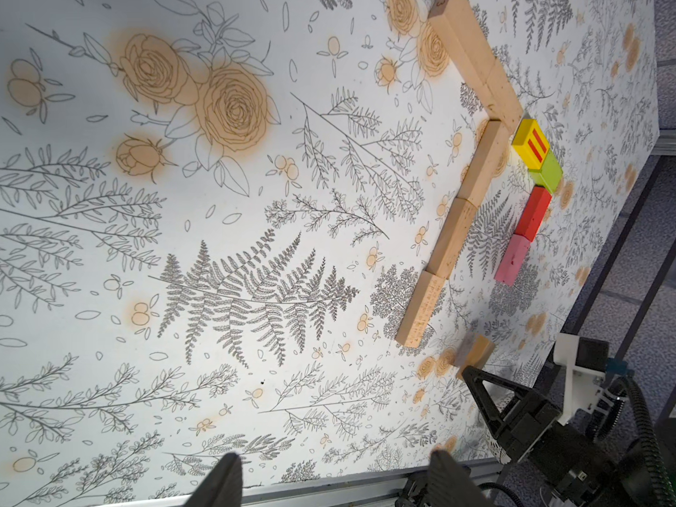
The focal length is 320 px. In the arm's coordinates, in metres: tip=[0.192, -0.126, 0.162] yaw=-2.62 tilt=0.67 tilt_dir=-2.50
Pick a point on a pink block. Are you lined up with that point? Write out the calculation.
Pink block: at (510, 265)
Spot straight below the gripper: (188, 294)
Gap right in the picture ≈ 0.381 m
Gap up in the picture ≈ -0.057 m, after correcting for the viewing angle (in raw pixels, the point is above the landing spot)
Picture right, in the arm's axes = (cos(yaw), sin(yaw)) = (cos(-2.62), sin(-2.62)) = (-0.867, -0.498)
Picture up, in the arm's axes = (-sin(yaw), cos(yaw)) = (0.498, -0.867)
Move = gap right × picture right + gap up × picture up = 0.381 × (-0.867, -0.498) + (-0.057) × (0.498, -0.867) = (-0.359, -0.140) m
Goal = tip + move = (0.192, -0.126) + (-0.359, -0.140) = (-0.167, -0.266) m
Length of the move = √((-0.359)² + (-0.140)²) = 0.385 m
Lined up (within 0.02 m)? 0.385 ≥ 0.02, so no
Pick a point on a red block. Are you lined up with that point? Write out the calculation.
Red block: at (535, 209)
Spot straight below the gripper: (188, 294)
Gap right in the picture ≈ 0.413 m
Gap up in the picture ≈ 0.006 m
Picture right, in the arm's axes = (cos(yaw), sin(yaw)) = (cos(-2.62), sin(-2.62)) = (-0.867, -0.498)
Picture up, in the arm's axes = (-sin(yaw), cos(yaw)) = (0.498, -0.867)
Move = gap right × picture right + gap up × picture up = 0.413 × (-0.867, -0.498) + 0.006 × (0.498, -0.867) = (-0.355, -0.211) m
Goal = tip + move = (0.192, -0.126) + (-0.355, -0.211) = (-0.163, -0.337) m
Length of the move = √((-0.355)² + (-0.211)²) = 0.413 m
Lined up (within 0.02 m)? 0.413 ≥ 0.02, so no
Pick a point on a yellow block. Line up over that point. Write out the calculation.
Yellow block: at (529, 143)
Spot straight below the gripper: (188, 294)
Gap right in the picture ≈ 0.359 m
Gap up in the picture ≈ 0.079 m
Picture right, in the arm's axes = (cos(yaw), sin(yaw)) = (cos(-2.62), sin(-2.62)) = (-0.867, -0.498)
Picture up, in the arm's axes = (-sin(yaw), cos(yaw)) = (0.498, -0.867)
Move = gap right × picture right + gap up × picture up = 0.359 × (-0.867, -0.498) + 0.079 × (0.498, -0.867) = (-0.272, -0.247) m
Goal = tip + move = (0.192, -0.126) + (-0.272, -0.247) = (-0.080, -0.373) m
Length of the move = √((-0.272)² + (-0.247)²) = 0.367 m
Lined up before the move (within 0.02 m)? 0.367 ≥ 0.02, so no
